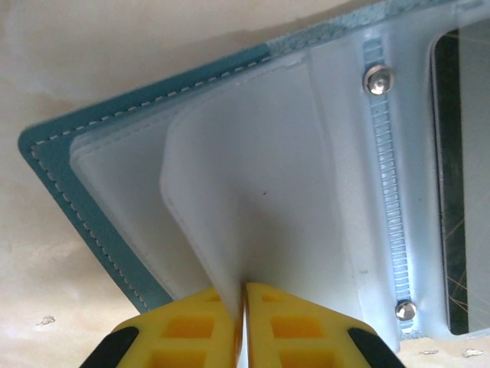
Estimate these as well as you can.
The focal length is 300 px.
Question: If I wanted my jaws lined up with the small metal snap near <380, 77>, how far would I slide sideways?
Answer: Best guess: 3.2cm right.

Question: What's the along-axis gap between the gripper tips and the small metal snap near <380, 77>?
Answer: 0.6cm ahead.

